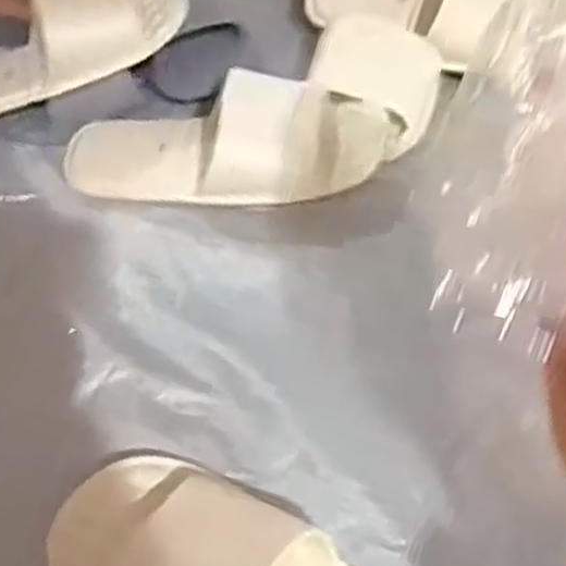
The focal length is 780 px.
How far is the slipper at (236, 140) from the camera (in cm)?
58.6
